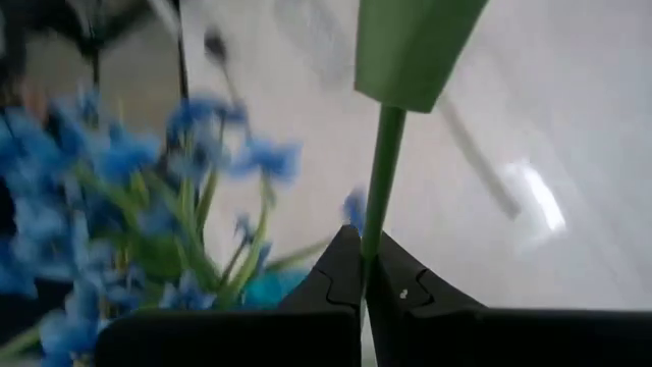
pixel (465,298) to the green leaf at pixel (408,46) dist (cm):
5
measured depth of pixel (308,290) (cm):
6
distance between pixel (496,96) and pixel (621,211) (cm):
15
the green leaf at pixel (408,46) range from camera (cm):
6
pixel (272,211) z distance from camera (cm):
43
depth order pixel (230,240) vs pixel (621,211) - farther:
pixel (230,240)
